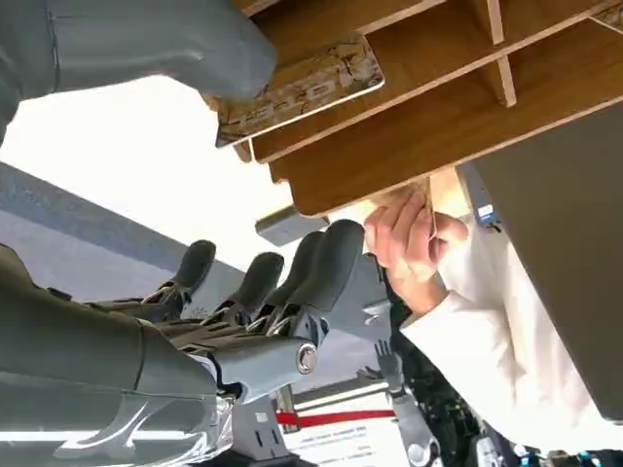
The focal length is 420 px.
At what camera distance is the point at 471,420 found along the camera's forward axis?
1.96 m

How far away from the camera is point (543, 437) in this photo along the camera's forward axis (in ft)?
2.33

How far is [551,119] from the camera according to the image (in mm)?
163

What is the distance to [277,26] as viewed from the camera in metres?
0.15

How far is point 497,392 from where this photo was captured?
2.354 feet

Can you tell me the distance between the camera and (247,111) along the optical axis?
134mm

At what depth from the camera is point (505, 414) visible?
2.370ft
